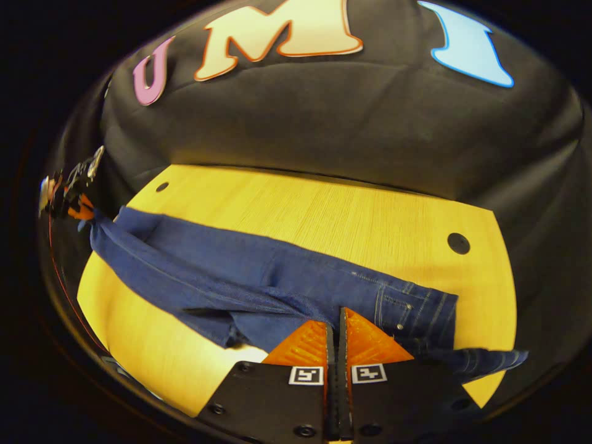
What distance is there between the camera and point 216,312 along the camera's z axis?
257mm

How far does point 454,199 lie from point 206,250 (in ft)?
1.91

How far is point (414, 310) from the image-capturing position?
8.81 inches

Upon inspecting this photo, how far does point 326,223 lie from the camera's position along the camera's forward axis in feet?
1.27

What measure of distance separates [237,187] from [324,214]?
25.7 cm

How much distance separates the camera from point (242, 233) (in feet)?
1.27

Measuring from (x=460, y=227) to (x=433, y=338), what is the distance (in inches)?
11.11

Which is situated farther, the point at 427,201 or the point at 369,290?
the point at 427,201

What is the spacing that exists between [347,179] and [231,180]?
32.4 centimetres

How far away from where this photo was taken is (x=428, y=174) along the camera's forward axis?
0.35m

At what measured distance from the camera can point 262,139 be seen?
422mm

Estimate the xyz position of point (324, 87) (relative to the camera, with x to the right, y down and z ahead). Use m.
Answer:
(0.035, -0.279, 0.282)

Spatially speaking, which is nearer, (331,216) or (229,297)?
(229,297)

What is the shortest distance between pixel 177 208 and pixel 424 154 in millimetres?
634

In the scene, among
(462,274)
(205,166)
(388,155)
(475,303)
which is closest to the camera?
(475,303)

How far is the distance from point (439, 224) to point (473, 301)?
0.20m

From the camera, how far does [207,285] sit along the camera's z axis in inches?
11.41

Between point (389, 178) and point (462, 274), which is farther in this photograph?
point (389, 178)

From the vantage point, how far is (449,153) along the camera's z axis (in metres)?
0.29

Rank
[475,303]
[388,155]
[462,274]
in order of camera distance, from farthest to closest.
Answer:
1. [388,155]
2. [462,274]
3. [475,303]

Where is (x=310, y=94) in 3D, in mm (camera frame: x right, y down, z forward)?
(13, -270, 302)

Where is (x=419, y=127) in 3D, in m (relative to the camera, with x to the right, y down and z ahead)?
(0.220, -0.206, 0.281)

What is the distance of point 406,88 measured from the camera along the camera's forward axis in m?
0.23
